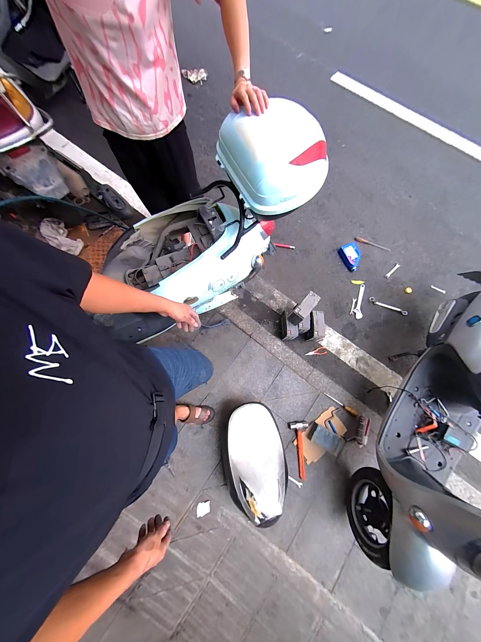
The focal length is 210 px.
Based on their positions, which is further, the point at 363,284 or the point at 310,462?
the point at 363,284

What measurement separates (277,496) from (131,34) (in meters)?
1.776

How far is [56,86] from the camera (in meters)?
1.619

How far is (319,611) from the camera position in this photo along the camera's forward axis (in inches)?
42.50

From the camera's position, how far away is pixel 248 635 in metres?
1.046

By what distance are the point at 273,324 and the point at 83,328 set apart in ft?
4.350

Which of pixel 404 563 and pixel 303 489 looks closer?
pixel 404 563

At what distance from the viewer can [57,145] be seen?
5.807ft

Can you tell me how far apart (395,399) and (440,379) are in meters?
0.223

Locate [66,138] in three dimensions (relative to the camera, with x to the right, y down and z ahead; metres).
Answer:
(-1.438, -1.511, 1.731)

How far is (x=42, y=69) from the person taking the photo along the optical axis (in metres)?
1.543

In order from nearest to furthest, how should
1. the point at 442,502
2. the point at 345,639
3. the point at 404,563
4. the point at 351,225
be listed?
the point at 442,502 → the point at 404,563 → the point at 345,639 → the point at 351,225

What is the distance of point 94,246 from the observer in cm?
134.9

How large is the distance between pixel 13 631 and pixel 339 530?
1.583 meters

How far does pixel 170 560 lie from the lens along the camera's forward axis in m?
1.099

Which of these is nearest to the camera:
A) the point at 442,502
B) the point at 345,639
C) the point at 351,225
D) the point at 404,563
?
the point at 442,502

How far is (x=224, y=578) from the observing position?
1.110 meters

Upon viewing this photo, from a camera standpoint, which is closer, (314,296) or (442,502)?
(442,502)

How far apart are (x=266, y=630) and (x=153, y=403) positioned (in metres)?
1.625

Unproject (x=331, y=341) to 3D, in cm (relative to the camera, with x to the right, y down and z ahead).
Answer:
(63.7, 14.2, 146.8)

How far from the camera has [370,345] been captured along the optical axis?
4.874 feet

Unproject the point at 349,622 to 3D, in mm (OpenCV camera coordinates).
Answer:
(547, 1508, 1048)

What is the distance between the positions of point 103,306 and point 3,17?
7.971 feet
